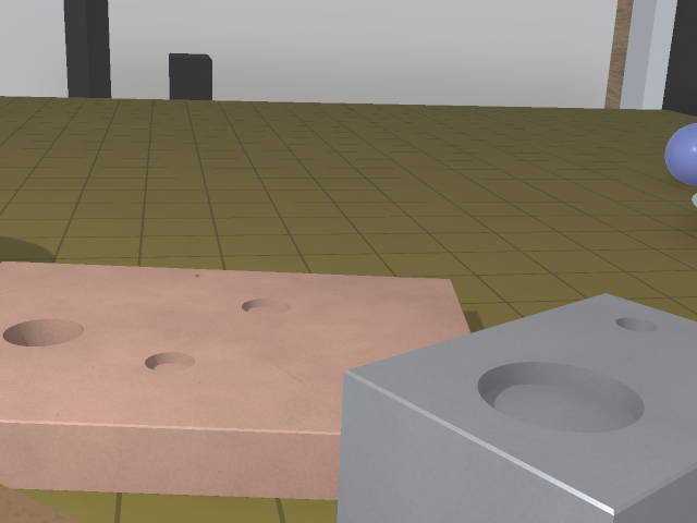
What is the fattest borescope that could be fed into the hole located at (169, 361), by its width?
0.6 inches
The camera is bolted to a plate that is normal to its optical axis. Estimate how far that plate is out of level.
74 degrees
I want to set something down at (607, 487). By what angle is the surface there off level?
0 degrees
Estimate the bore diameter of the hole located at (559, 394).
1.1 inches
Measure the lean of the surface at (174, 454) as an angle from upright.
0 degrees
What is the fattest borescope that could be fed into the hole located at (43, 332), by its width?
1.0 inches
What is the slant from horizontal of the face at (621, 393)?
90 degrees
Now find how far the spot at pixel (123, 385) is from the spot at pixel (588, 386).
5.5 inches
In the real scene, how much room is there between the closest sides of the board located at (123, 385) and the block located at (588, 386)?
0.8 inches
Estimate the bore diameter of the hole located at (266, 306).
0.7 inches
